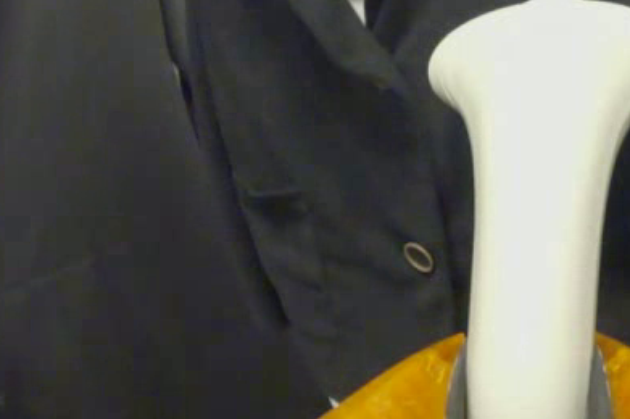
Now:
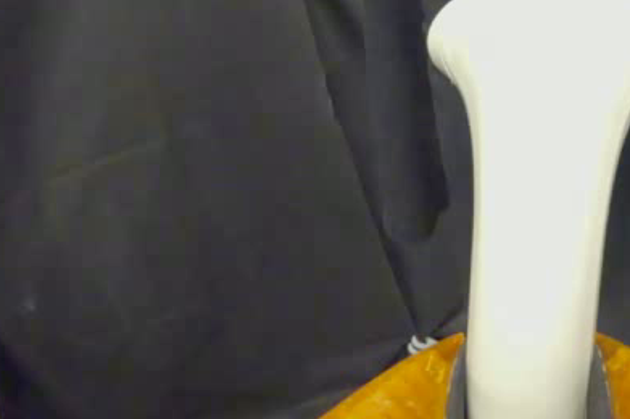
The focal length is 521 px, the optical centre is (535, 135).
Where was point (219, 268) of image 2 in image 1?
[156, 369]
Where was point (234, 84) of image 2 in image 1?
[143, 206]
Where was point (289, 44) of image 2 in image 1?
[185, 169]
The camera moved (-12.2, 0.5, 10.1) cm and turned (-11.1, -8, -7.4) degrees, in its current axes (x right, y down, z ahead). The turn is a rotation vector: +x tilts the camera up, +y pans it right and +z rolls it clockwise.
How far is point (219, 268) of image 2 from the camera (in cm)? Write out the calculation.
In image 1: (156, 369)
Lens distortion: too large to triangulate
Depth ≈ 84.2 cm
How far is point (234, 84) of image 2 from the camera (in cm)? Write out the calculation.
In image 1: (143, 206)
Lens distortion: too large to triangulate
Depth ≈ 74.4 cm
